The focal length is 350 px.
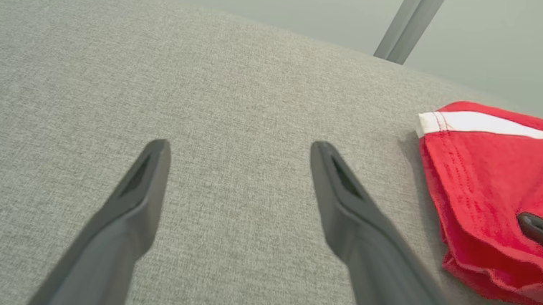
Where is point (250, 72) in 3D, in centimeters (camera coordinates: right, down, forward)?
(-1.8, -7.1, 30.5)

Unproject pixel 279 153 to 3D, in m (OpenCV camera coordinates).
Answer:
(0.005, 0.000, 0.241)

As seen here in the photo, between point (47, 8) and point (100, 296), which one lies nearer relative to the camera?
point (100, 296)

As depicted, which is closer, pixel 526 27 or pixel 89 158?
pixel 89 158

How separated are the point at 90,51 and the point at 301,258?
22.2 centimetres

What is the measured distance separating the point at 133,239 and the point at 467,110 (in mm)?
281

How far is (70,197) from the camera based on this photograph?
17.1 cm

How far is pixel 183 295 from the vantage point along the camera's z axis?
161mm

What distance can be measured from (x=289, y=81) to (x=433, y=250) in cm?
17.2

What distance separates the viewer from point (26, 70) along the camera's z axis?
0.728 feet

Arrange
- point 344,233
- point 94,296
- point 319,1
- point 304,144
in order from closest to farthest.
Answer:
point 94,296 < point 344,233 < point 304,144 < point 319,1

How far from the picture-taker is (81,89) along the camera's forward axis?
0.23 m

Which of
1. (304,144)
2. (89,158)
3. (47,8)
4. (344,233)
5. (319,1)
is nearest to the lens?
(344,233)

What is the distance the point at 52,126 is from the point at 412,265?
20.7 cm

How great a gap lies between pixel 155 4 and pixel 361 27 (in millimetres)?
490

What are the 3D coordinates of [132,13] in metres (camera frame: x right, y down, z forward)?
(-0.138, -0.141, 0.327)

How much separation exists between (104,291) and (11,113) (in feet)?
0.62

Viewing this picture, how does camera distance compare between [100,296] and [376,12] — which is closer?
[100,296]

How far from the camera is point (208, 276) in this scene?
17.1cm

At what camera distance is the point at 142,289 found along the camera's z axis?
0.16 metres

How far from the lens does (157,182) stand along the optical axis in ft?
0.28

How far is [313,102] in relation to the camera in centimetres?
30.0

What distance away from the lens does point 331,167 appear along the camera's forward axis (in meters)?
0.09
